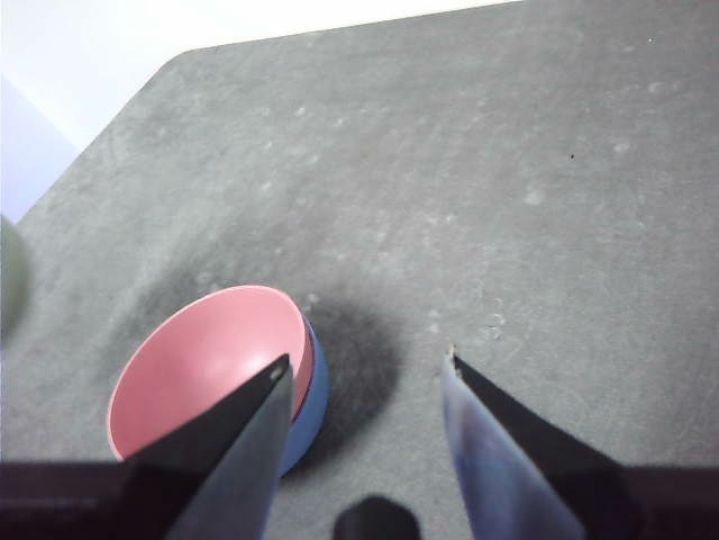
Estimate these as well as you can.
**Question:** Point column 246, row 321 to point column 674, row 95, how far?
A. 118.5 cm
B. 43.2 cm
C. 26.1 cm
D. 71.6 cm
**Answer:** B

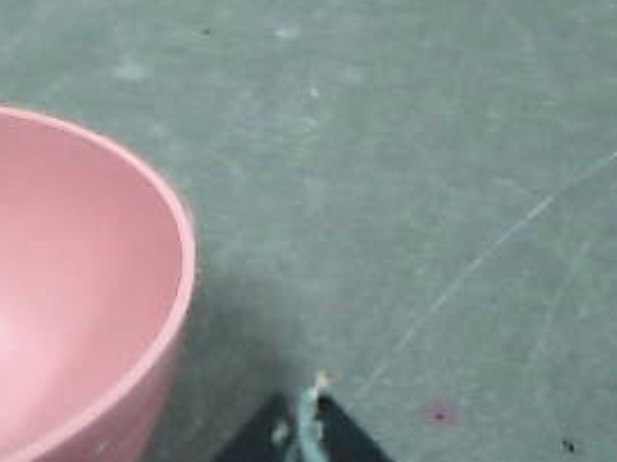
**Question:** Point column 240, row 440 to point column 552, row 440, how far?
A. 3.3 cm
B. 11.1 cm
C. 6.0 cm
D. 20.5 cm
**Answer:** D

